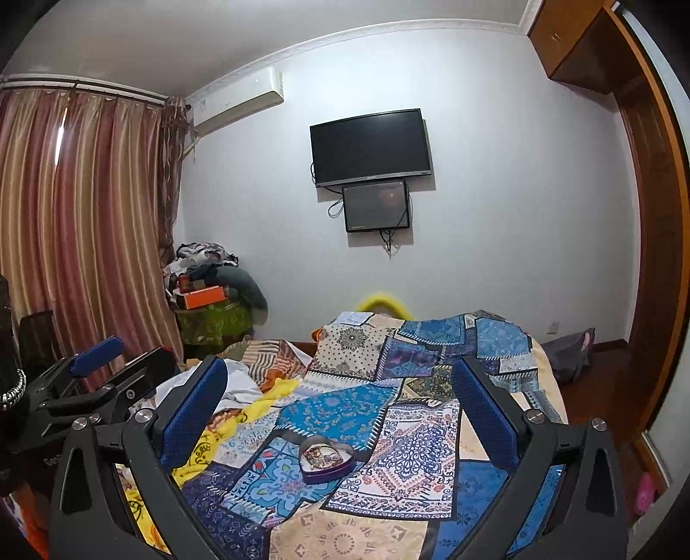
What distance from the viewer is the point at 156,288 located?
5.517 ft

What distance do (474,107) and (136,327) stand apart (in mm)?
2772

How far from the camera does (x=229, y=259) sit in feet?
6.11

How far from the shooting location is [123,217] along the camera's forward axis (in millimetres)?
1467

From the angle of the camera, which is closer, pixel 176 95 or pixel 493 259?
pixel 493 259

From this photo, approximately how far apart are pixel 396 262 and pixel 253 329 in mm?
1268

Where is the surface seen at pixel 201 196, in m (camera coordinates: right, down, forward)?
(-1.178, -0.776, 2.035)

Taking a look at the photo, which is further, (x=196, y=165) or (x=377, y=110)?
(x=196, y=165)

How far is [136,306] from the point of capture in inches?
60.18

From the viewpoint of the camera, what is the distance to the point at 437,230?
1.53 m

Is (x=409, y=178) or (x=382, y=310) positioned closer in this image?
(x=409, y=178)

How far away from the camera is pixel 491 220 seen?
140.7 cm

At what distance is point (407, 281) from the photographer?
1666 millimetres

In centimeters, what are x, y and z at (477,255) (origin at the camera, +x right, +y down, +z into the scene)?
(87.9, -18.3, 148.6)

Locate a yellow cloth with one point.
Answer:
[243,417]

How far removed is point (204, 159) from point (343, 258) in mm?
1539

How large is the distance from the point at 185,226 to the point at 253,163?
92.0 centimetres

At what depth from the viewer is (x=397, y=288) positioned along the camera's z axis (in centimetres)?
169.8
